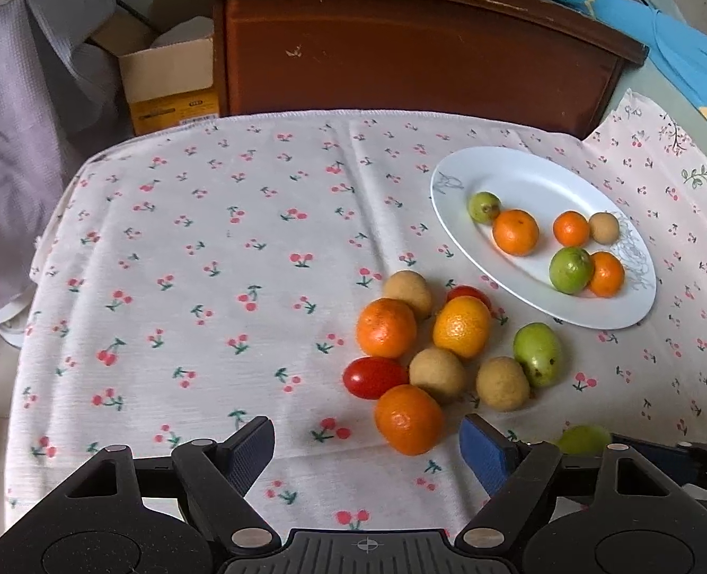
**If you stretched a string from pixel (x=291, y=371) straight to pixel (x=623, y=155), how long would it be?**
44.7 cm

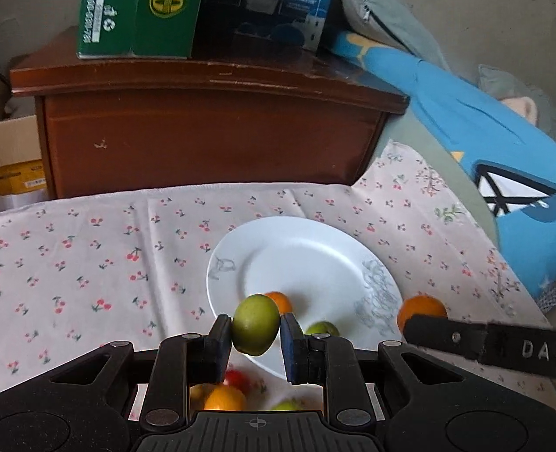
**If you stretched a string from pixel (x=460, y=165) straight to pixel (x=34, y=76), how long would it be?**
47.4 cm

